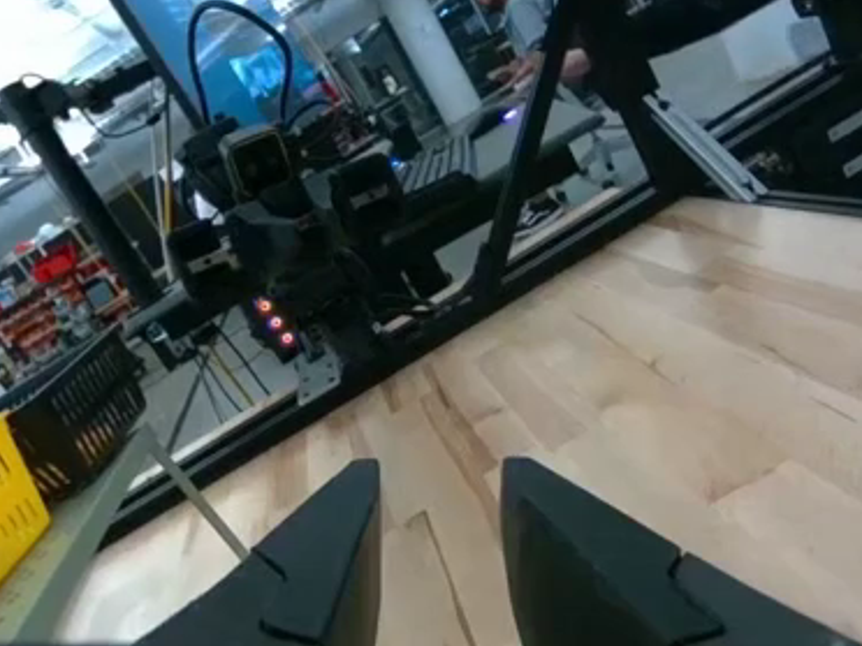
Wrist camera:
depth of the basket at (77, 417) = 400 mm
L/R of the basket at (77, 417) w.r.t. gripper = Left
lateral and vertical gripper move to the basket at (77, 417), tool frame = 171 mm left; 113 mm down
